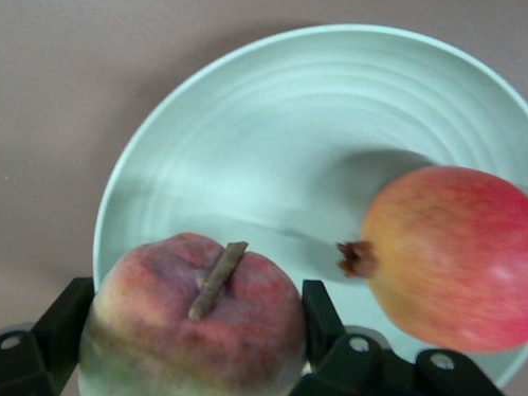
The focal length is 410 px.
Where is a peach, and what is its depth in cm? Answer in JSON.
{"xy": [194, 318], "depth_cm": 12.4}
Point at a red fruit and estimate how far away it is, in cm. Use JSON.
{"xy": [462, 253], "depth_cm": 14.7}
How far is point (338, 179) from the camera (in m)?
0.208
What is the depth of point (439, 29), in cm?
19.7
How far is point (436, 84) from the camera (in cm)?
18.7
